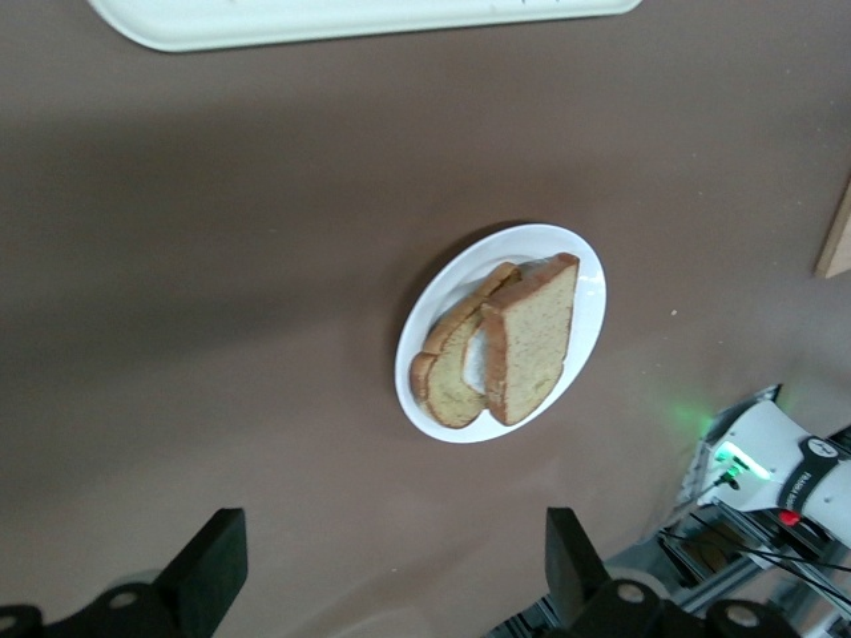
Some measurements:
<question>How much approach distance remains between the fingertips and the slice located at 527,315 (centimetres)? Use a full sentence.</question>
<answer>Projected onto the approach axis, the distance from the fingertips to the slice located at 527,315 comes to 24.9 cm.</answer>
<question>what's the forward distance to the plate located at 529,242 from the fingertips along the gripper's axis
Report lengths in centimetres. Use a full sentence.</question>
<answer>The remaining forward travel before the fingers are even with the plate located at 529,242 is 28.0 cm.</answer>
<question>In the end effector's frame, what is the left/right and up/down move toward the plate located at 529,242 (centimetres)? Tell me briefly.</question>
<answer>The gripper should go 9.4 cm right and 10.8 cm up.</answer>
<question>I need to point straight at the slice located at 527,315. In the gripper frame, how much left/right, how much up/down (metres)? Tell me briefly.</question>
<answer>Move 0.087 m right and 0.048 m up.</answer>
